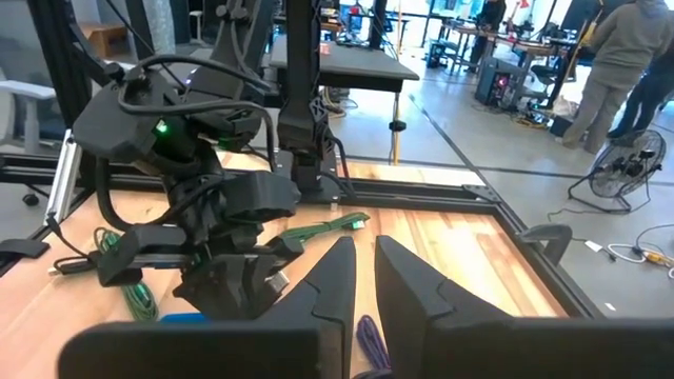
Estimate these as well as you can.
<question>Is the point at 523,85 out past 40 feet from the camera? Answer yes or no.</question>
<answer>No</answer>
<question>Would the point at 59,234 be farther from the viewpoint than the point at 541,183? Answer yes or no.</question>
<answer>No</answer>
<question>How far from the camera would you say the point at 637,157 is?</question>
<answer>8.2 feet</answer>
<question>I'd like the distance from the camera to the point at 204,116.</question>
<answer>0.9 feet</answer>
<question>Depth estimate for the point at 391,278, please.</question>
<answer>0.3 feet</answer>
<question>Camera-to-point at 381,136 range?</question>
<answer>10.9 feet</answer>
